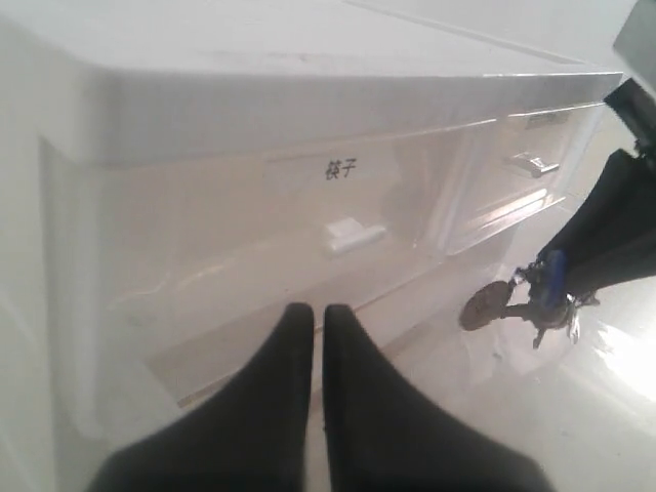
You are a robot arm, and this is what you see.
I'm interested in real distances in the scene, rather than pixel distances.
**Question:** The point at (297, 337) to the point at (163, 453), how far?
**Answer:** About 0.040 m.

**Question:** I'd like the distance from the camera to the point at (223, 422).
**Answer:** Roughly 0.066 m from the viewpoint.

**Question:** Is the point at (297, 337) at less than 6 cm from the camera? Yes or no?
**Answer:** No.

